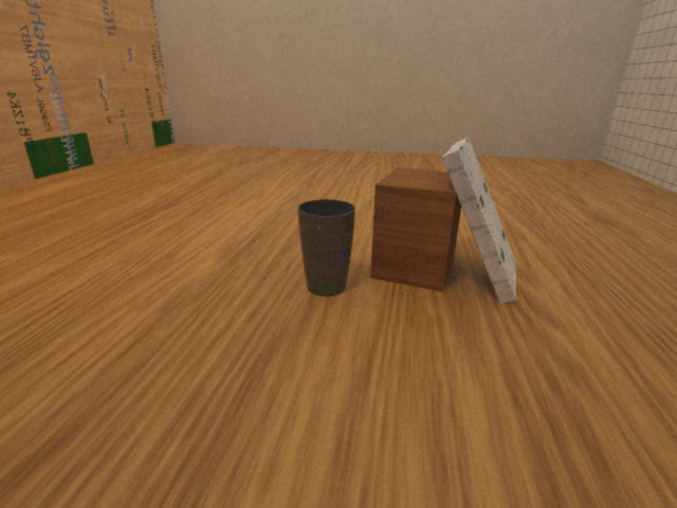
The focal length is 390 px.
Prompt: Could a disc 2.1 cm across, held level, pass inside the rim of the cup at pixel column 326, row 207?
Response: yes

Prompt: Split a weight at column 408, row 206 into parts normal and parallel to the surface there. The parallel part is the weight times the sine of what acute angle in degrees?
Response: roughly 90°

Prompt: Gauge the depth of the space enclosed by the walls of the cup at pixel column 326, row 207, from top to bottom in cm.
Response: roughly 7.0 cm

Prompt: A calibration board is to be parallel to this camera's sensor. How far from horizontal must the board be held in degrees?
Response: roughly 66°

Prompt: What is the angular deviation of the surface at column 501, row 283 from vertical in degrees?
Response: roughly 1°

